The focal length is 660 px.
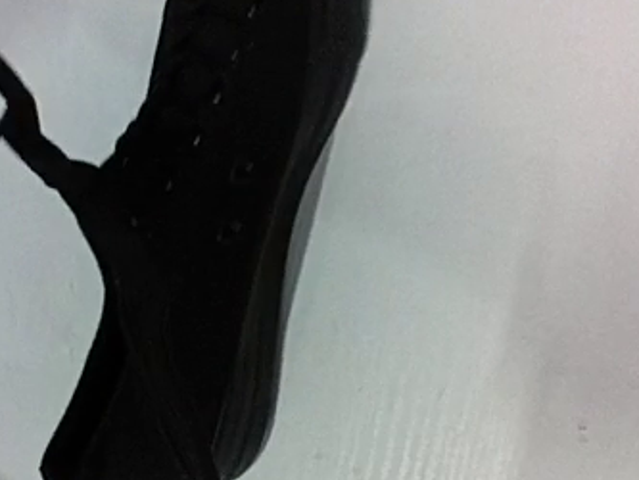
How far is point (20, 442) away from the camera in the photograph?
0.337 metres

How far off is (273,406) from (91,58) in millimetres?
219

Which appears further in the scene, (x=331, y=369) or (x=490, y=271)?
(x=331, y=369)

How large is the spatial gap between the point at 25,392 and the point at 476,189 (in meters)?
0.269

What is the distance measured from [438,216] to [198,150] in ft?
0.268

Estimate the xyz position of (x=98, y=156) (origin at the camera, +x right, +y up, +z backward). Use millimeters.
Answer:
(-112, 43, -322)

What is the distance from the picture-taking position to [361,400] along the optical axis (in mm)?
223

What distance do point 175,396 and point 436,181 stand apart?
0.367 ft

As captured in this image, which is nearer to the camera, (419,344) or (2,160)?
(419,344)

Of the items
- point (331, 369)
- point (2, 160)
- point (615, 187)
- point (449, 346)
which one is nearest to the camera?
point (615, 187)

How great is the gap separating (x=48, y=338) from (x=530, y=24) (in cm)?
27.7

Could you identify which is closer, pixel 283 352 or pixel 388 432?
pixel 388 432

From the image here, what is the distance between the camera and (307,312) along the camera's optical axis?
239 mm

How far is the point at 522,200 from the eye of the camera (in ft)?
0.656

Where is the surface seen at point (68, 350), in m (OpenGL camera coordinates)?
(-0.128, -0.057, -0.318)

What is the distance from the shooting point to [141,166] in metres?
0.220

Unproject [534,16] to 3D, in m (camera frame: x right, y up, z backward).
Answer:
(0.072, 0.073, -0.204)

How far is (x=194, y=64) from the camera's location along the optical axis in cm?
22.0

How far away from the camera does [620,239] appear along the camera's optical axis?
18.2 centimetres

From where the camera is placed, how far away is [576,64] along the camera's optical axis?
19.4 cm

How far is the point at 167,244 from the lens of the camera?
0.696ft

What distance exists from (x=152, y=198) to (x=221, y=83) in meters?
0.045

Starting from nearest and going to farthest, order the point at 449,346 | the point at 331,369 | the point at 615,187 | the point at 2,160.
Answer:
the point at 615,187, the point at 449,346, the point at 331,369, the point at 2,160
